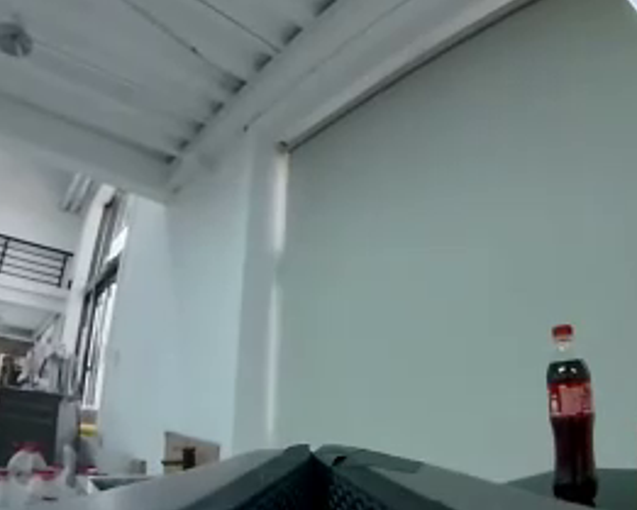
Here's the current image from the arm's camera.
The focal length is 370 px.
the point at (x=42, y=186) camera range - 19.4 feet
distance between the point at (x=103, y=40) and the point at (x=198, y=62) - 1.8 feet
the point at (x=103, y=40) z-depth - 5.4 feet
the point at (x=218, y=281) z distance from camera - 5.9 feet
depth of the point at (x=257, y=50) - 5.9 feet
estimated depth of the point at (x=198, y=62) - 6.0 feet
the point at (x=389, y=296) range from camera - 4.2 feet
